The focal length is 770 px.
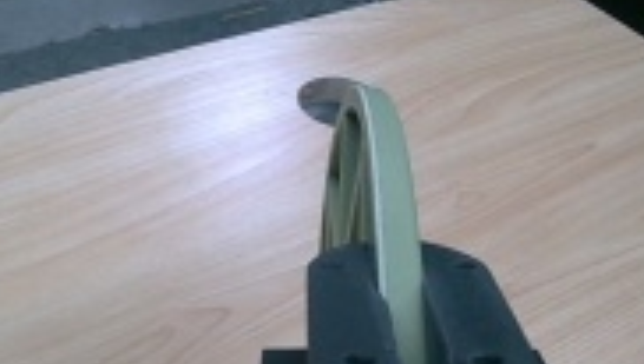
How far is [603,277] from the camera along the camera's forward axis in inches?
14.54

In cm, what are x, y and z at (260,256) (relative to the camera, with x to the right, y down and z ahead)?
(-2.8, 3.5, 35.1)

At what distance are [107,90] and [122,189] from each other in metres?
0.083

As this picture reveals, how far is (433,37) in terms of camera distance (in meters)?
0.522

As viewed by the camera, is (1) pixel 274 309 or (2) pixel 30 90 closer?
(1) pixel 274 309

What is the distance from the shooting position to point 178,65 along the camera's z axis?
0.458 metres

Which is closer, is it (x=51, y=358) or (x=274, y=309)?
(x=51, y=358)

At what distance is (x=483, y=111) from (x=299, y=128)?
0.115m

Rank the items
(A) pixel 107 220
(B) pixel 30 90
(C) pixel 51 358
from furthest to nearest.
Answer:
(B) pixel 30 90 → (A) pixel 107 220 → (C) pixel 51 358

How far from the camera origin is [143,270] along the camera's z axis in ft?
1.101

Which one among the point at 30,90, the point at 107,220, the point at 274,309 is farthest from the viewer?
the point at 30,90

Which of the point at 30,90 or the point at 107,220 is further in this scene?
the point at 30,90

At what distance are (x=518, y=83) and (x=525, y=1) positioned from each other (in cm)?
11.1

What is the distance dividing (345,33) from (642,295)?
0.820ft

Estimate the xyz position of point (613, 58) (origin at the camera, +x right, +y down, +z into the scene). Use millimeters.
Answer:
(196, -82, 531)

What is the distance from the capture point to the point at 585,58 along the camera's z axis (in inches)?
20.70

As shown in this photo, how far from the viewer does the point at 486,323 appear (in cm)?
8.8

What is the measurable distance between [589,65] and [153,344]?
35.3cm

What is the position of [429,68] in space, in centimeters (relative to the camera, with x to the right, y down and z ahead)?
(6.7, -6.9, 49.1)

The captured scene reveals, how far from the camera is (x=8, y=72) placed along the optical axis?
1.427m

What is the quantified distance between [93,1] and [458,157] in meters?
1.391

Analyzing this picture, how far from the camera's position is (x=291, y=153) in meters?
0.410

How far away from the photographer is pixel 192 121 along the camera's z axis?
41.9 centimetres
